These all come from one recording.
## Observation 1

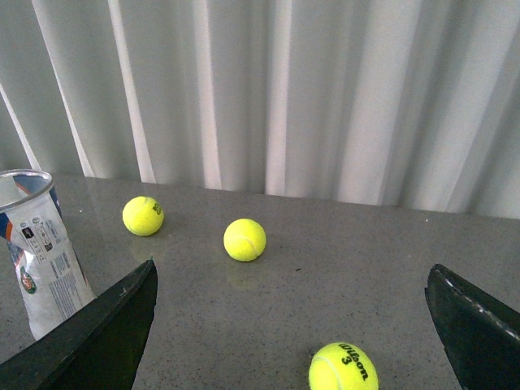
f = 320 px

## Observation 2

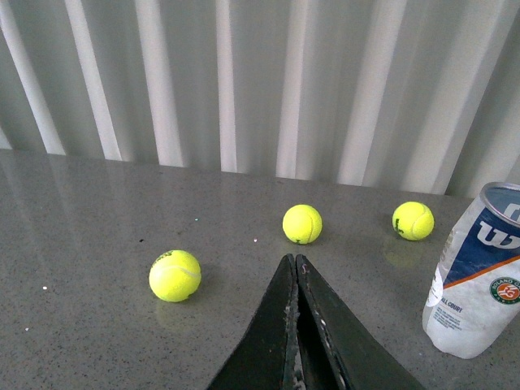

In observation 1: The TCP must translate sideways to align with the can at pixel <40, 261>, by 22 cm left.
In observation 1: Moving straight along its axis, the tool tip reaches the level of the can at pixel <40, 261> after 16 cm.
